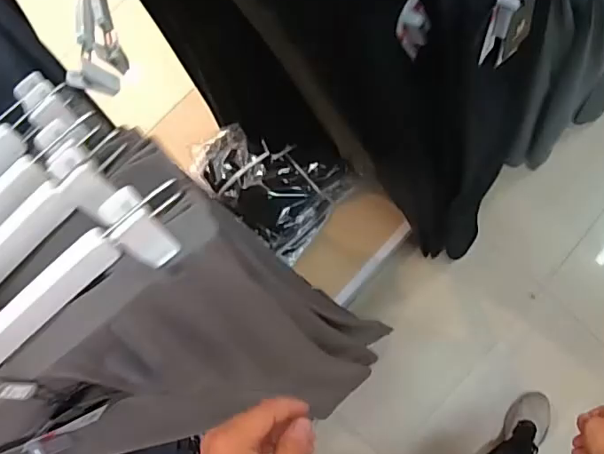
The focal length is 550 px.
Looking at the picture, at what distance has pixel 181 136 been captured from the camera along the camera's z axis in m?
1.524

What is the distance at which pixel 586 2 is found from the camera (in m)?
0.770

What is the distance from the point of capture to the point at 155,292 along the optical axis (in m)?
0.364

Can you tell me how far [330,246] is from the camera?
4.714 ft

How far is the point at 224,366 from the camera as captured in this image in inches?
22.12

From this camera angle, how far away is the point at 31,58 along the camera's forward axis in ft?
1.504

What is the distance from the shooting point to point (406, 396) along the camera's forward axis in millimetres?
1301

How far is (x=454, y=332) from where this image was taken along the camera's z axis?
134.1 cm

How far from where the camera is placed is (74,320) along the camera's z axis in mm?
332
